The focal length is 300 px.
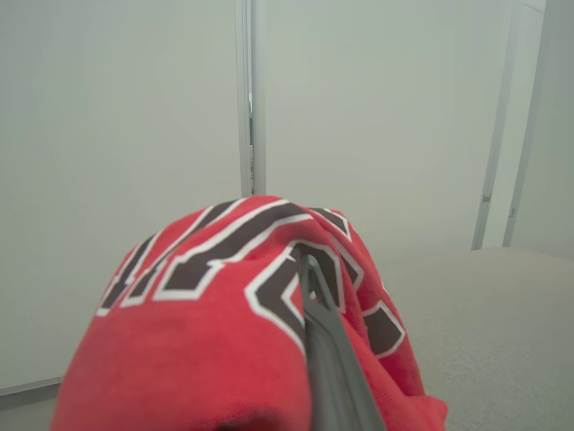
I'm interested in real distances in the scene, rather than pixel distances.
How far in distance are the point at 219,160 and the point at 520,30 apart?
1.034 metres

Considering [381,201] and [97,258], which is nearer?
[97,258]

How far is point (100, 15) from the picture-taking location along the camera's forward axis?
583 mm

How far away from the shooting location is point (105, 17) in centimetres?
58.7

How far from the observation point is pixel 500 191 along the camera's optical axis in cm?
107.8

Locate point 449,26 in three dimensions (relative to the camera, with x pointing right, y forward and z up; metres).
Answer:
(0.526, 0.928, 0.610)

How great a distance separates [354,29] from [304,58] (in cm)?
17.8

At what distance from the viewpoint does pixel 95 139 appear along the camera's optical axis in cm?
64.0

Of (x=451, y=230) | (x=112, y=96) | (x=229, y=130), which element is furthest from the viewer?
(x=451, y=230)

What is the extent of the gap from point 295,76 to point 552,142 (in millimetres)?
810

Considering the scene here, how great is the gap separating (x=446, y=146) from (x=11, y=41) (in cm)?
122.5

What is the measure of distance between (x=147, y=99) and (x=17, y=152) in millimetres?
280

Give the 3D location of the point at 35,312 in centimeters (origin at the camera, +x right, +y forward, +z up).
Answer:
(-58.4, 67.4, -22.6)

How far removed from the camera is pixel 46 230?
643 millimetres

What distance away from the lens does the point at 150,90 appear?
0.661 meters

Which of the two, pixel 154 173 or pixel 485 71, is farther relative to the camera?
pixel 485 71

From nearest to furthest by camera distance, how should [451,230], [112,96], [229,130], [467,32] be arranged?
[112,96] → [229,130] → [467,32] → [451,230]

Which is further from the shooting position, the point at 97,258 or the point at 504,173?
the point at 504,173

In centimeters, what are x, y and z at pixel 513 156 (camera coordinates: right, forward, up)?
(80.3, 102.7, 21.0)

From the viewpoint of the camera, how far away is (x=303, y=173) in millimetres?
867

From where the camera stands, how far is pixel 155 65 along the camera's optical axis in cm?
65.1

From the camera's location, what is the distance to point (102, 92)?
623 mm

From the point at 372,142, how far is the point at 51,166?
0.840 metres
